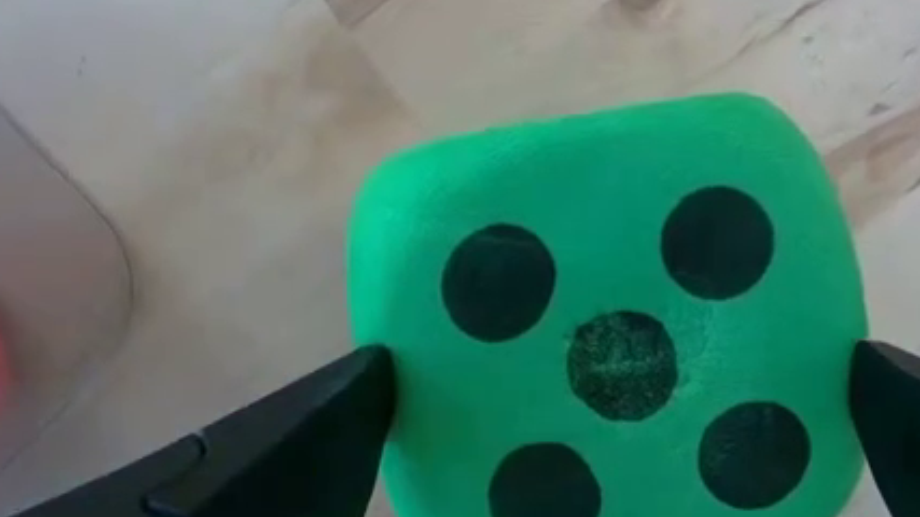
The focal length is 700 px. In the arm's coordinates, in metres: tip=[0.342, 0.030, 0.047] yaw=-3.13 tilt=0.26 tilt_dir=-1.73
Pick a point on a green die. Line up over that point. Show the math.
Green die: pixel (608, 352)
Going straight down, the gripper lands at: (624, 371)
Offset right in the image ≈ -0.003 m
Offset up in the image ≈ 0.004 m
Image right, in the arm's axes = (cos(yaw), sin(yaw)) = (cos(-3.13), sin(-3.13)) = (-1.000, -0.012)
Image up, in the arm's axes = (-sin(yaw), cos(yaw)) = (0.012, -1.000)
Move = offset right × image right + offset up × image up = -0.003 × (-1.000, -0.012) + 0.004 × (0.012, -1.000) = (0.003, -0.004) m
New position = tip + move = (0.342, 0.030) + (0.003, -0.004) = (0.345, 0.026) m
Length of the move = √(0.003² + (-0.004)²) = 0.005 m
Already lined up (within 0.02 m)? 0.005 < 0.02, so yes
